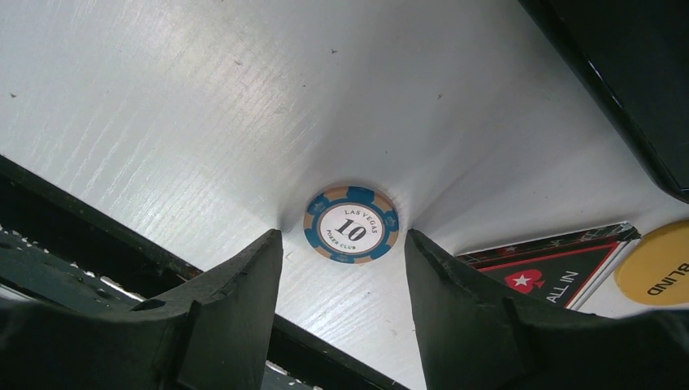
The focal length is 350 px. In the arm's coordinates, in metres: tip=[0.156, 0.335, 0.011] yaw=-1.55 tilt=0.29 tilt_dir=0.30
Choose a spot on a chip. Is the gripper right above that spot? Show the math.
Chip: pixel (350, 218)
Going straight down, the gripper lands at: (344, 233)
Offset right in the image ≈ 0.003 m
Offset up in the image ≈ 0.009 m
Image right, in the arm's axes = (cos(yaw), sin(yaw)) = (cos(-1.55), sin(-1.55)) = (0.021, -1.000)
Image up, in the arm's axes = (-sin(yaw), cos(yaw)) = (1.000, 0.021)
Move = offset right * image right + offset up * image up = 0.003 * (0.021, -1.000) + 0.009 * (1.000, 0.021) = (0.009, -0.003) m
Target = tip + move = (0.156, 0.335) + (0.009, -0.003) = (0.165, 0.332) m
Distance to move = sqrt(0.009^2 + (-0.003)^2) = 0.009 m
Lined up (within 0.02 m)? 0.009 < 0.02, so yes
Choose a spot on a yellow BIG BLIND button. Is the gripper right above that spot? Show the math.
Yellow BIG BLIND button: pixel (652, 275)
Going straight down, the gripper lands at: (344, 233)
Offset right in the image ≈ 0.134 m
Offset up in the image ≈ -0.014 m
Image right, in the arm's axes = (cos(yaw), sin(yaw)) = (cos(-1.55), sin(-1.55)) = (0.021, -1.000)
Image up, in the arm's axes = (-sin(yaw), cos(yaw)) = (1.000, 0.021)
Move = offset right * image right + offset up * image up = 0.134 * (0.021, -1.000) + (-0.014) * (1.000, 0.021) = (-0.011, -0.134) m
Target = tip + move = (0.156, 0.335) + (-0.011, -0.134) = (0.145, 0.201) m
Distance to move = sqrt((-0.011)^2 + (-0.134)^2) = 0.134 m
Lined up (within 0.02 m)? 0.134 >= 0.02, so no
